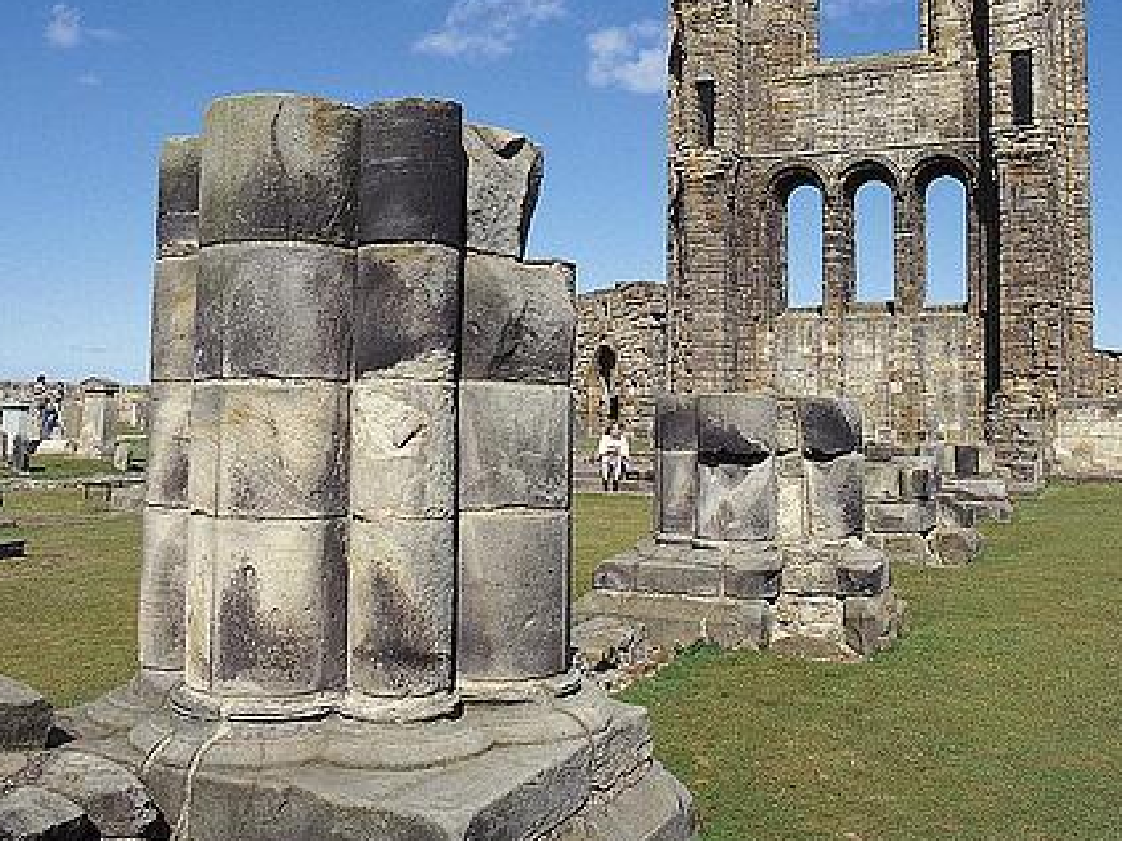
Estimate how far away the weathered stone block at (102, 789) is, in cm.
373.4
